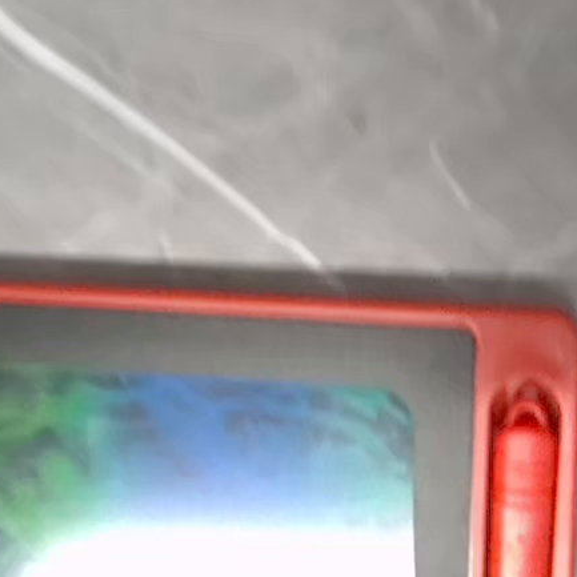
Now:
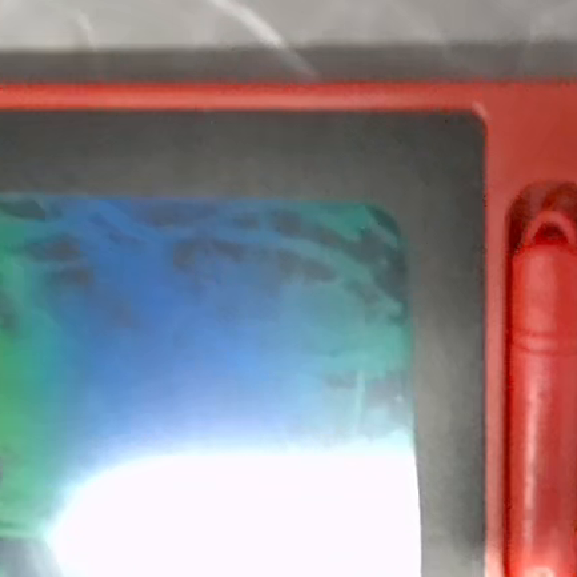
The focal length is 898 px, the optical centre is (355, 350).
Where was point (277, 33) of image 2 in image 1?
[317, 259]
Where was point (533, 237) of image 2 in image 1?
[513, 421]
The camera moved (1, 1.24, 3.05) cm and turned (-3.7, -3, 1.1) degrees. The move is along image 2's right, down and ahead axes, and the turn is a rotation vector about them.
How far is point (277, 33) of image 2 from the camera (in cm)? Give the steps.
Same point in image 1: (317, 259)
Lens distortion: small, but non-square pixels can throw off triangulation
Depth by eye ≈ 10.3 cm
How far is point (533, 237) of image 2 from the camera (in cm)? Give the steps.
Same point in image 1: (513, 421)
Lens distortion: small, but non-square pixels can throw off triangulation
Depth by eye ≈ 10.3 cm
